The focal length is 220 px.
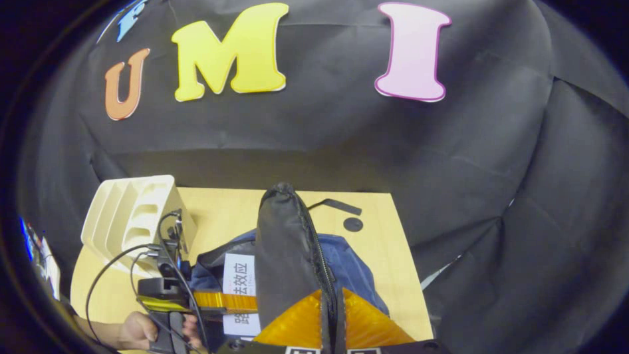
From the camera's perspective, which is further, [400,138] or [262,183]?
[262,183]

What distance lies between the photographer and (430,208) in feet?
2.249

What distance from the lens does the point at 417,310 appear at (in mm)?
373

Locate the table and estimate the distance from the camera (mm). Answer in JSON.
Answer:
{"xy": [387, 273], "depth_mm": 473}

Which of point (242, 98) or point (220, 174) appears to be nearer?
point (242, 98)

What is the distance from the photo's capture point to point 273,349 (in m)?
0.057

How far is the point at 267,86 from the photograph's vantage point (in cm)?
53.2

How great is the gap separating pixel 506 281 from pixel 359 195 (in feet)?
2.188

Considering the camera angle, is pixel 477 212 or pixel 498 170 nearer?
pixel 498 170

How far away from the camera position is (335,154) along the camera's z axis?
62.9 centimetres

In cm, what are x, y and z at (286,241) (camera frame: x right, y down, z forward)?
(-2.4, 6.1, 17.7)

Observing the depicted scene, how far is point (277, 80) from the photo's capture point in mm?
521

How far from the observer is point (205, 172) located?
71.8 cm

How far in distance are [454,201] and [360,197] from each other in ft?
1.096

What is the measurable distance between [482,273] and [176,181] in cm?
129.0

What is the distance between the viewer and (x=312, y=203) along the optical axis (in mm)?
695

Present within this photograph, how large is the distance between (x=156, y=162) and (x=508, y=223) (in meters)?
1.345

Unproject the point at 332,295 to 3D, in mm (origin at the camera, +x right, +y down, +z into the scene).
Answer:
(10, 82, 118)
